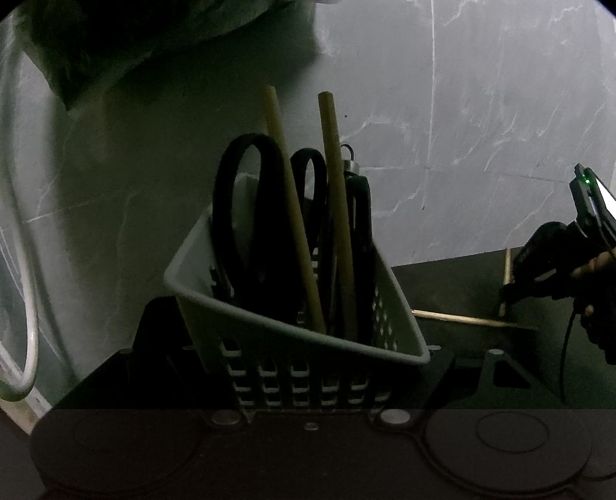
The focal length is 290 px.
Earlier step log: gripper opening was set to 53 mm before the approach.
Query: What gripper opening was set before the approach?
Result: The gripper opening was set to 53 mm.
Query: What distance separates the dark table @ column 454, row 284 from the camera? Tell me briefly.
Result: Somewhere near 0.358 m.
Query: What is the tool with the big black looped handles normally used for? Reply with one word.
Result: Cutting
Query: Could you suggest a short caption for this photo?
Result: Basket of utensils against a grey wall
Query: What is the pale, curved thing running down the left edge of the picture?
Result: It looks like a light-coloured hose or tube.
